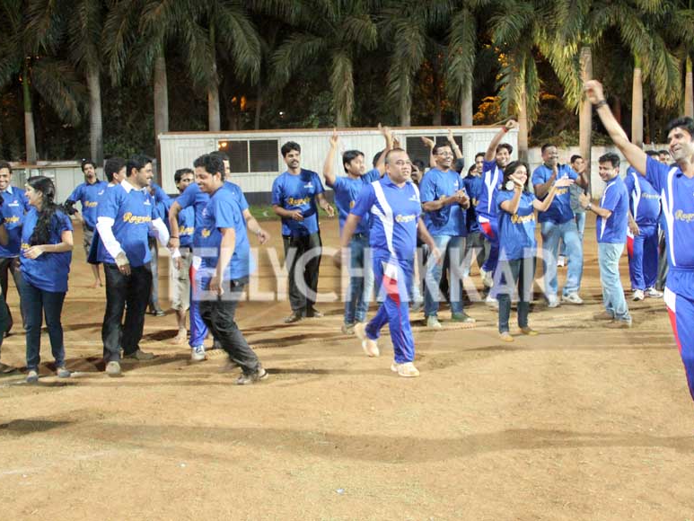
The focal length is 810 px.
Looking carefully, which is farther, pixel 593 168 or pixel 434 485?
pixel 593 168

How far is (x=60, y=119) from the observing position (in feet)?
119

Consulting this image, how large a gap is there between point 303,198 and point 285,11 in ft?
73.0

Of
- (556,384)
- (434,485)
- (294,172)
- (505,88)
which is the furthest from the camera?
(505,88)

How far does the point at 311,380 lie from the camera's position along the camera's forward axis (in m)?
7.50

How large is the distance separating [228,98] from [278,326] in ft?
92.1

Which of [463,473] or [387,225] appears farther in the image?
[387,225]

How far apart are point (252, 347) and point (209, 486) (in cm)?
433

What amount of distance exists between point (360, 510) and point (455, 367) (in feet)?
11.4

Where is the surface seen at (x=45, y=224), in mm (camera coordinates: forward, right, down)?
(7774, -2908, -351)

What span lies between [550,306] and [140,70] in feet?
69.7

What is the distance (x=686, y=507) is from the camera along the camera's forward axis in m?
4.52

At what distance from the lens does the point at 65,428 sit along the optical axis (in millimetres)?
6299

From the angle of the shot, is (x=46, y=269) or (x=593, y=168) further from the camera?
(x=593, y=168)

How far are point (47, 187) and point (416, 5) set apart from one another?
24879 mm

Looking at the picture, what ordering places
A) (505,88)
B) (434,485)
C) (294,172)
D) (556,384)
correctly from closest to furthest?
(434,485)
(556,384)
(294,172)
(505,88)

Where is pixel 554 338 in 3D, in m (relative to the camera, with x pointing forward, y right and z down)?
(9.08, 2.34, 0.88)

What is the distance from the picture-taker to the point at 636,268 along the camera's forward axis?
1103 cm

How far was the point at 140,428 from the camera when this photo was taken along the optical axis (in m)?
6.18

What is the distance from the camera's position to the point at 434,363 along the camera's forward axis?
807cm

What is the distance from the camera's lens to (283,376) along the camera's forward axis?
7678mm

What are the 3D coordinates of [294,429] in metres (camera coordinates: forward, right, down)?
(6.04, -0.39, 1.27)

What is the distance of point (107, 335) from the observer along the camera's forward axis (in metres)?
8.13
